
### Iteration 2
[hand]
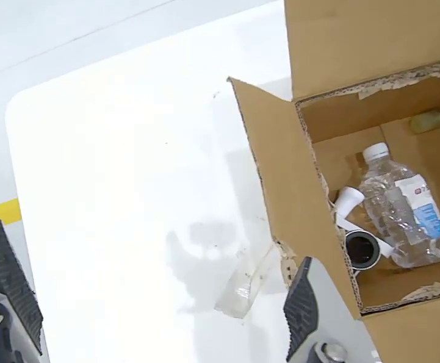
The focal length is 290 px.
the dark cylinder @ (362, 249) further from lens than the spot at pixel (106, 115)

No.

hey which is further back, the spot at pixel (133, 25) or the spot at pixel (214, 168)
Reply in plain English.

The spot at pixel (133, 25) is the more distant one.

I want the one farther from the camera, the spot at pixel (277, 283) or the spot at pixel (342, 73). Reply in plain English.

It would be the spot at pixel (277, 283).


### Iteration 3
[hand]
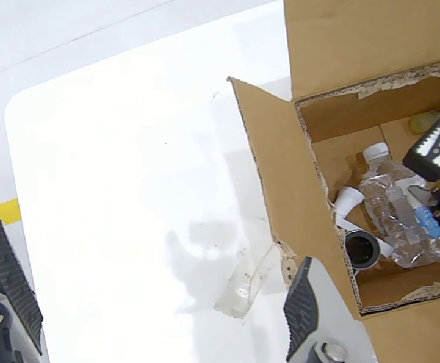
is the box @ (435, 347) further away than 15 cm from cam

Yes.

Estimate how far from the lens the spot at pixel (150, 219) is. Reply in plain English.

47.4 cm from the camera.

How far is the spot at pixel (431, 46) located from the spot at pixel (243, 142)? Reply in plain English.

It comes to 24.4 cm.

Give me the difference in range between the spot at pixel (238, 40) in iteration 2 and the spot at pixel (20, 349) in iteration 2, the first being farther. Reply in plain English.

Something like 49.7 cm.

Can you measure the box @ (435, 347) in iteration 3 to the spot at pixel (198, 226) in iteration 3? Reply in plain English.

~31.1 cm

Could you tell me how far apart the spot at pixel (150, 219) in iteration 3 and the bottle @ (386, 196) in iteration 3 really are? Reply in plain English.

It comes to 34.1 cm.

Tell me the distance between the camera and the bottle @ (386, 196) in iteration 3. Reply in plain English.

46.6 cm, roughly.

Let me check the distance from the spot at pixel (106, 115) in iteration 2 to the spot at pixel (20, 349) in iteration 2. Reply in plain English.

roughly 50.1 cm

